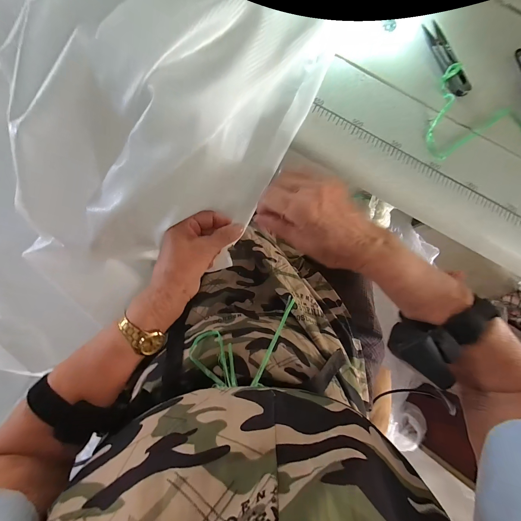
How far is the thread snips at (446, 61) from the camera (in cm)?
29.0
